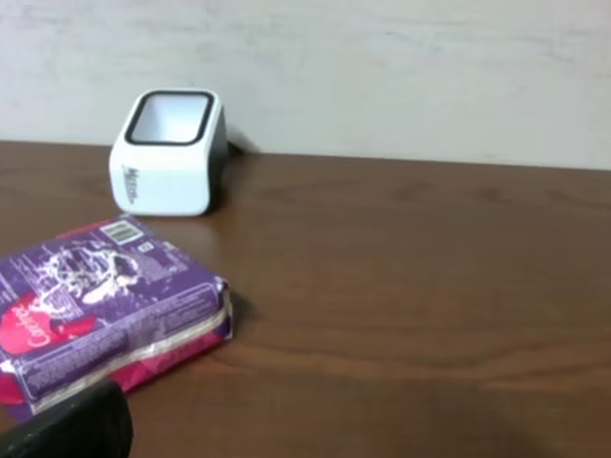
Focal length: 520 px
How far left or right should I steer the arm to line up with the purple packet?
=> My estimate is 0.157m to the left.
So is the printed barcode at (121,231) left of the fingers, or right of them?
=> That's left.
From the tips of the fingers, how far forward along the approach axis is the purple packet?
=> 0.167m more.
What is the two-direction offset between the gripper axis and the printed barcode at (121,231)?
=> It's 0.179m to the left and 0.071m down.
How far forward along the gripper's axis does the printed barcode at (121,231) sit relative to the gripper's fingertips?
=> Roughly 0.250m ahead of the tips.
